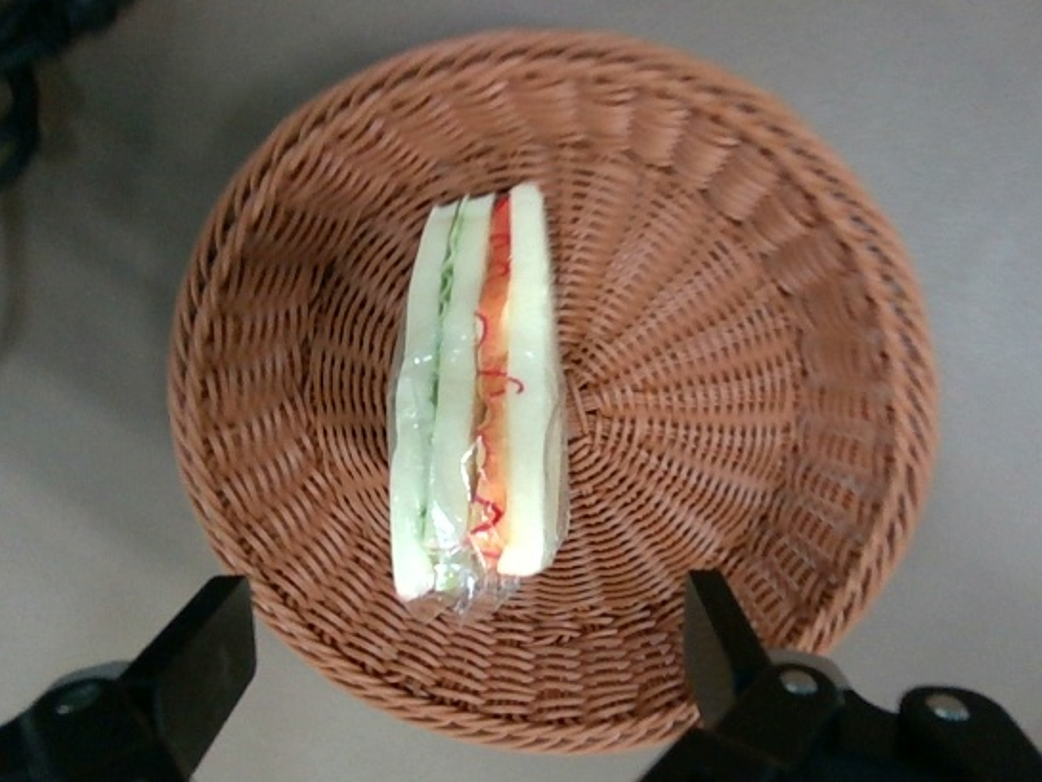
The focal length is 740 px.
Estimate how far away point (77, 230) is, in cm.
33.0
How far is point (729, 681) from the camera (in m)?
0.114
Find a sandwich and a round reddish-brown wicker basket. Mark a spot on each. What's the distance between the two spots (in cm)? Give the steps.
Sandwich: pixel (478, 406), depth ≈ 23.7 cm
Round reddish-brown wicker basket: pixel (750, 327), depth ≈ 30.8 cm
Offset in the image plane ≈ 10.8 cm
Depth offset = 30.8 − 23.7 = 7.1 cm
Distance = √(offset in the image plane² + depth offset²) = √(10.8² + 7.1²) = 12.9 cm
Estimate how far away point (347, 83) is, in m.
0.256
